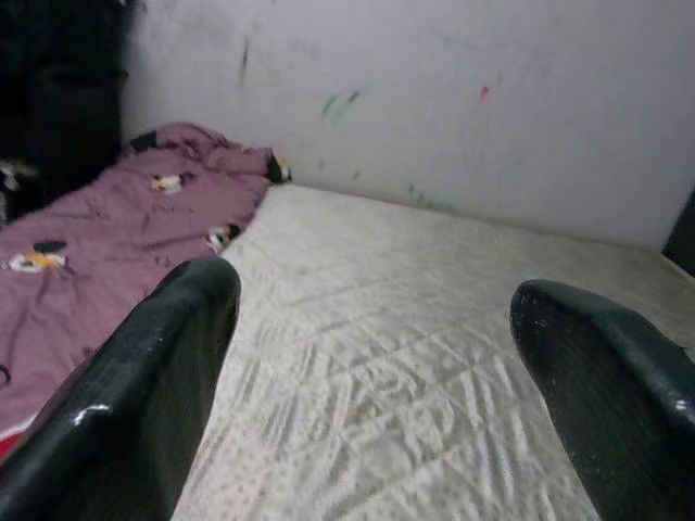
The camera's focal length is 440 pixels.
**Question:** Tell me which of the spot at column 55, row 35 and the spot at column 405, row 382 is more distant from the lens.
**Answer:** the spot at column 55, row 35

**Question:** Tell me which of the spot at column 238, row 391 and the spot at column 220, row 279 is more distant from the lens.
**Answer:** the spot at column 238, row 391

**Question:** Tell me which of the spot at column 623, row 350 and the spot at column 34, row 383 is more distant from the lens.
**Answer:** the spot at column 34, row 383

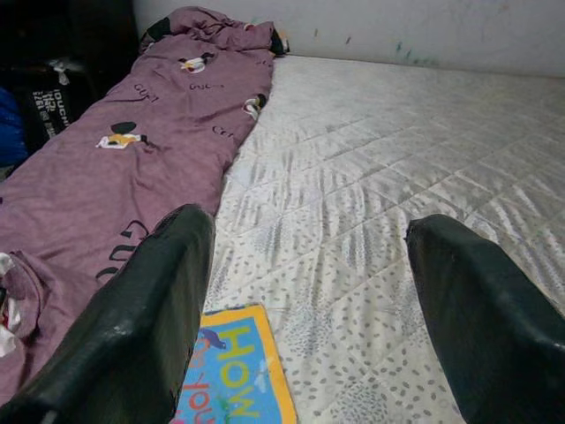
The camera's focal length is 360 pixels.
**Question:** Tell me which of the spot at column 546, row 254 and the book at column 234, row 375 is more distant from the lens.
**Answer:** the spot at column 546, row 254

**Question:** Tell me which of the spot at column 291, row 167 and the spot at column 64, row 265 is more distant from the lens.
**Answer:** the spot at column 291, row 167

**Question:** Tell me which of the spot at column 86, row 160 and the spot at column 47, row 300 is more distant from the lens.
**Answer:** the spot at column 86, row 160

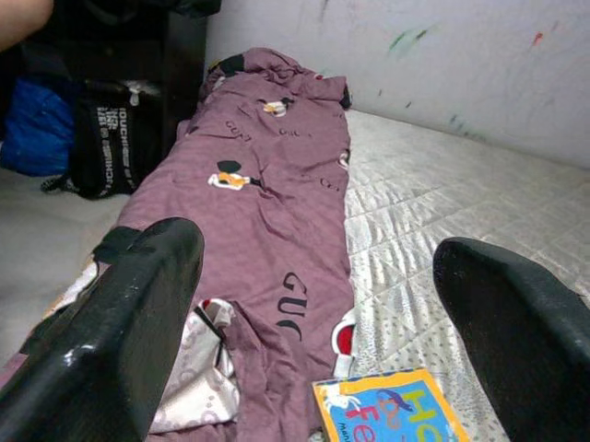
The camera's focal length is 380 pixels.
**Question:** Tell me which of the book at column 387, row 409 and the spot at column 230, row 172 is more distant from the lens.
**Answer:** the spot at column 230, row 172

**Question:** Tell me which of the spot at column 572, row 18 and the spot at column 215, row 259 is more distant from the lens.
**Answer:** the spot at column 572, row 18

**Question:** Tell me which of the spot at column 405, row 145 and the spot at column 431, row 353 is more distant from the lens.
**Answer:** the spot at column 405, row 145

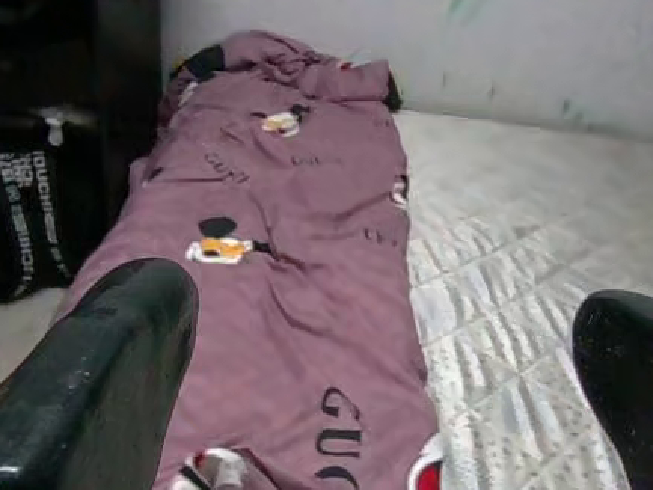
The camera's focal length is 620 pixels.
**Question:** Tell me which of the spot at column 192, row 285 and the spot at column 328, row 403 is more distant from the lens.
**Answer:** the spot at column 328, row 403

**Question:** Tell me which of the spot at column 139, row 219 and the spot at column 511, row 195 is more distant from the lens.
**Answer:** the spot at column 511, row 195

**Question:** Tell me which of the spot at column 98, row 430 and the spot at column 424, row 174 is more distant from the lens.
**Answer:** the spot at column 424, row 174

